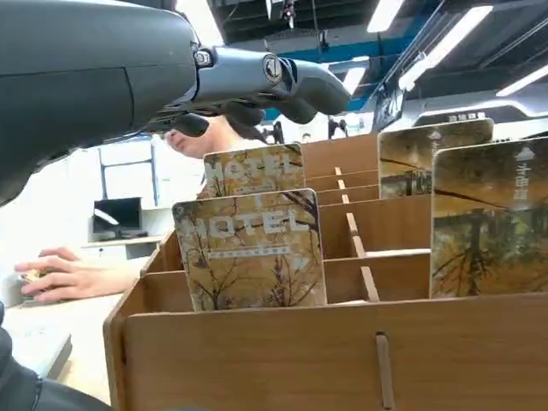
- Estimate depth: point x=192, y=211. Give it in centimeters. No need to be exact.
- 13 centimeters
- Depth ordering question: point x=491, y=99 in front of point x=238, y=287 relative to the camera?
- no
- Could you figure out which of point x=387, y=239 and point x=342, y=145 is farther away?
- point x=342, y=145
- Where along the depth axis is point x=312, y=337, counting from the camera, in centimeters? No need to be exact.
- 12 centimeters
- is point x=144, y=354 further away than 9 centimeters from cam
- yes
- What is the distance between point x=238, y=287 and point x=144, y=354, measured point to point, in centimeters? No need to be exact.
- 4 centimeters
